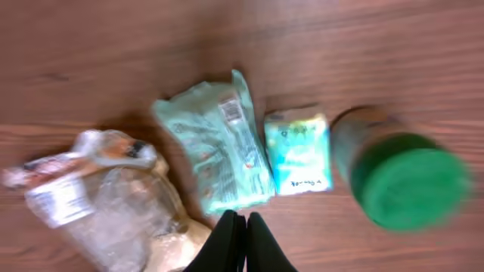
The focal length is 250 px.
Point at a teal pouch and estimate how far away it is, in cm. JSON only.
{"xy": [223, 147], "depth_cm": 21.3}
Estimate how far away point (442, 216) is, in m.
0.168
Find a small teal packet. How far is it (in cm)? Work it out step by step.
Location: (296, 152)
Opposite edges: (294, 108), (303, 192)
Size in pixels = √((303 − 294)² + (192 − 108)²) = 84 px
Actual size ≈ 7.7 cm
Depth = focal length × actual size / size in pixels = 250 × 7.7 / 84 = 22.9 cm
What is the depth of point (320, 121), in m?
0.200
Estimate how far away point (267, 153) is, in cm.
22.2
